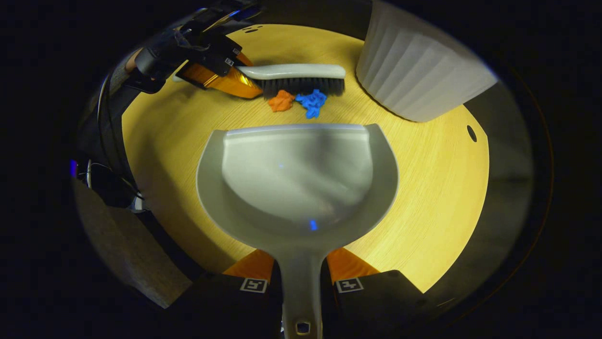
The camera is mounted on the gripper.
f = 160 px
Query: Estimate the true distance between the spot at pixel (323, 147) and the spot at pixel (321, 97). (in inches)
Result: The distance is about 3.8 in.
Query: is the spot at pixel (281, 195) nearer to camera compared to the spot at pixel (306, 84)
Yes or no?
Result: yes
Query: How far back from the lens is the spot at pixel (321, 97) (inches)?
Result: Its depth is about 7.8 in.
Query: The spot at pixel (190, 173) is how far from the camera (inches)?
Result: 7.8 in from the camera.
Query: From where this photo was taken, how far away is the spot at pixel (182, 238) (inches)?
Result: Approximately 6.8 in.
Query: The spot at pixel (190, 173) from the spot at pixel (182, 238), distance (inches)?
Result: 5.0 in or so.
